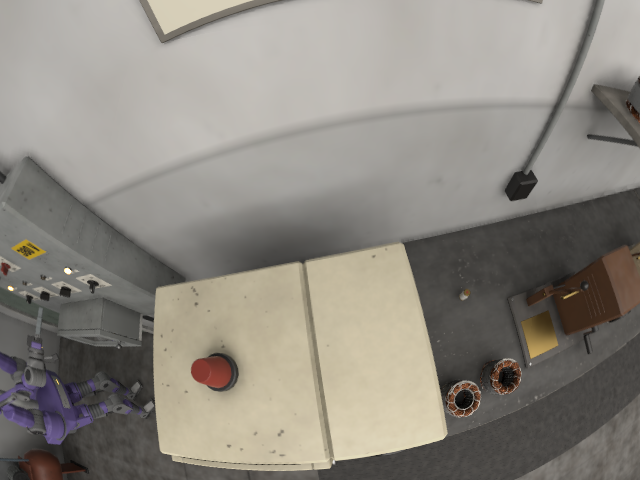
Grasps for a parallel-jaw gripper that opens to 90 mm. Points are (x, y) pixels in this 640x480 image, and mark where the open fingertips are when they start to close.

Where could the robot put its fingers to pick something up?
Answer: [[212, 398], [214, 346]]

